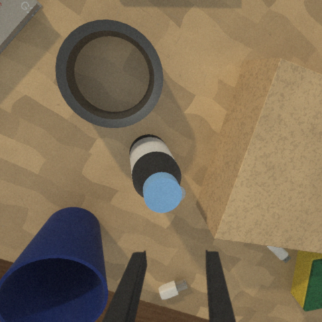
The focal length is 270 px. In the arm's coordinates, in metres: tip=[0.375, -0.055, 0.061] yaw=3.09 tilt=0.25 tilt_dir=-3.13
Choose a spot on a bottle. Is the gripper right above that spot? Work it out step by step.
Bottle: at (155, 173)
Going straight down, the gripper lands at: (156, 190)
Gap right in the picture ≈ 0.002 m
Gap up in the picture ≈ 0.009 m
Picture right, in the arm's axes = (cos(yaw), sin(yaw)) = (cos(3.09), sin(3.09)) = (-0.999, 0.052)
Picture up, in the arm's axes = (-sin(yaw), cos(yaw)) = (-0.052, -0.999)
Move = gap right * picture right + gap up * picture up = 0.002 * (-0.999, 0.052) + 0.009 * (-0.052, -0.999) = (-0.002, -0.009) m
Goal = tip + move = (0.375, -0.055) + (-0.002, -0.009) = (0.373, -0.064) m
Length of the move = sqrt((-0.002)^2 + (-0.009)^2) = 0.009 m
Lined up (within 0.02 m)? 0.009 < 0.02, so yes
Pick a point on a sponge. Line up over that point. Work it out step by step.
Sponge: at (319, 279)
Going straight down, the gripper lands at: (156, 190)
Gap right in the picture ≈ 0.238 m
Gap up in the picture ≈ -0.213 m
Picture right, in the arm's axes = (cos(yaw), sin(yaw)) = (cos(3.09), sin(3.09)) = (-0.999, 0.052)
Picture up, in the arm's axes = (-sin(yaw), cos(yaw)) = (-0.052, -0.999)
Move = gap right * picture right + gap up * picture up = 0.238 * (-0.999, 0.052) + (-0.213) * (-0.052, -0.999) = (-0.227, 0.225) m
Goal = tip + move = (0.375, -0.055) + (-0.227, 0.225) = (0.148, 0.170) m
Length of the move = sqrt((-0.227)^2 + 0.225^2) = 0.320 m
Lined up already (within 0.02 m)? 0.320 >= 0.02, so no
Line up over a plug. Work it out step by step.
Plug: at (172, 288)
Going straight down, the gripper lands at: (156, 190)
Gap right in the picture ≈ 0.022 m
Gap up in the picture ≈ -0.201 m
Picture right, in the arm's axes = (cos(yaw), sin(yaw)) = (cos(3.09), sin(3.09)) = (-0.999, 0.052)
Picture up, in the arm's axes = (-sin(yaw), cos(yaw)) = (-0.052, -0.999)
Move = gap right * picture right + gap up * picture up = 0.022 * (-0.999, 0.052) + (-0.201) * (-0.052, -0.999) = (-0.012, 0.202) m
Goal = tip + move = (0.375, -0.055) + (-0.012, 0.202) = (0.363, 0.147) m
Length of the move = sqrt((-0.012)^2 + 0.202^2) = 0.202 m
Lined up already (within 0.02 m)? 0.202 >= 0.02, so no
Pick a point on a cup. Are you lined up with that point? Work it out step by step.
Cup: at (57, 277)
Going straight down, the gripper lands at: (156, 190)
Gap right in the picture ≈ -0.107 m
Gap up in the picture ≈ -0.125 m
Picture right, in the arm's axes = (cos(yaw), sin(yaw)) = (cos(3.09), sin(3.09)) = (-0.999, 0.052)
Picture up, in the arm's axes = (-sin(yaw), cos(yaw)) = (-0.052, -0.999)
Move = gap right * picture right + gap up * picture up = -0.107 * (-0.999, 0.052) + (-0.125) * (-0.052, -0.999) = (0.113, 0.119) m
Goal = tip + move = (0.375, -0.055) + (0.113, 0.119) = (0.488, 0.064) m
Length of the move = sqrt(0.113^2 + 0.119^2) = 0.164 m
Lined up (within 0.02 m)? 0.164 >= 0.02, so no
